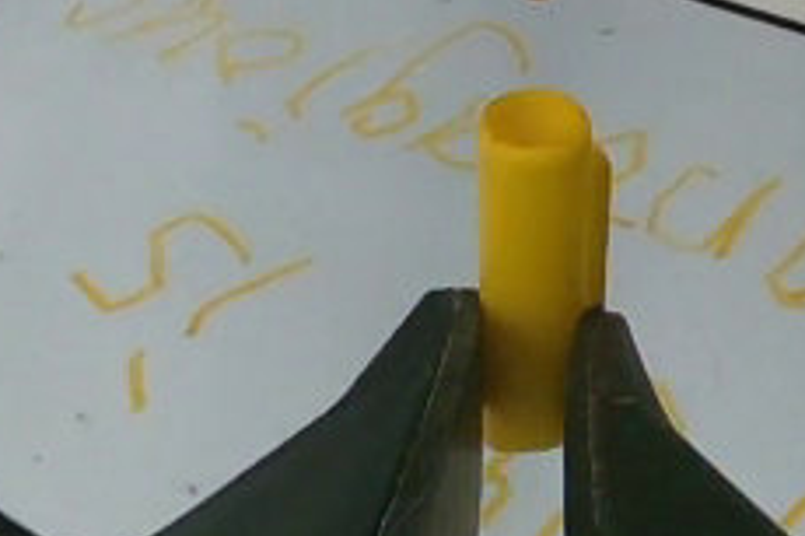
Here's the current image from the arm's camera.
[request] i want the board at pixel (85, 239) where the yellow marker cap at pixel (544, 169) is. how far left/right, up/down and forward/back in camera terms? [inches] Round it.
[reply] right: 6, up: 1, back: 11
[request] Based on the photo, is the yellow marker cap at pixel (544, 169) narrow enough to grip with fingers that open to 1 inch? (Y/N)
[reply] Y.
